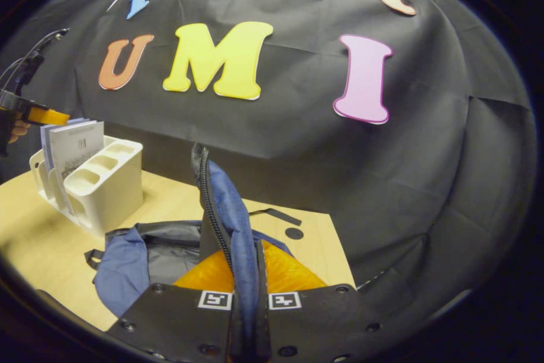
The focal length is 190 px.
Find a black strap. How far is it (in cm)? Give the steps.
Position in the image: (268, 211)
Endpoints: (256, 210), (301, 220)
Size in the image = √((301 - 256)² + (220 - 210)²) = 46 px
Real size ≈ 14.7 cm
Distance from the camera = focal length · real size / size in the image = 190 · 14.7 / 46 = 60.7 cm
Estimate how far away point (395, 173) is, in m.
0.475
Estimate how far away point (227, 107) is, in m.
0.544
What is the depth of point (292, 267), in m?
0.099
